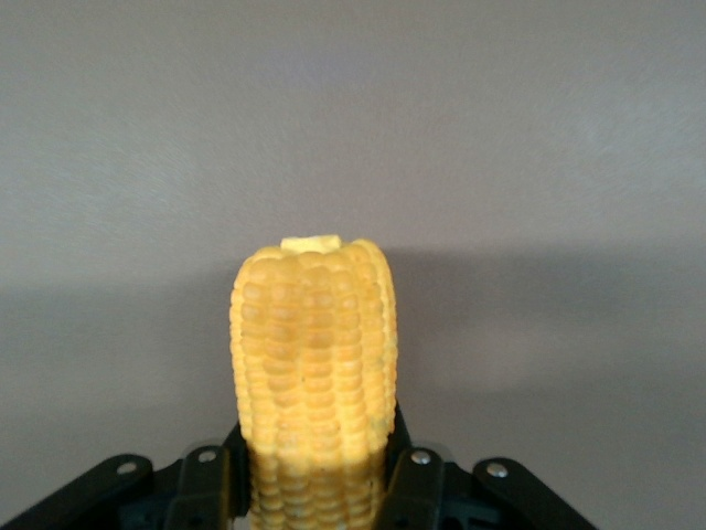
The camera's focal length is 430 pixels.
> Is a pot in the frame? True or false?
false
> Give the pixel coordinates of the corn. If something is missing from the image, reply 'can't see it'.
(x=314, y=377)
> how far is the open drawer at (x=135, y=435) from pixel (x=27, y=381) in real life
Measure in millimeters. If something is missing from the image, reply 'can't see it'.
can't see it
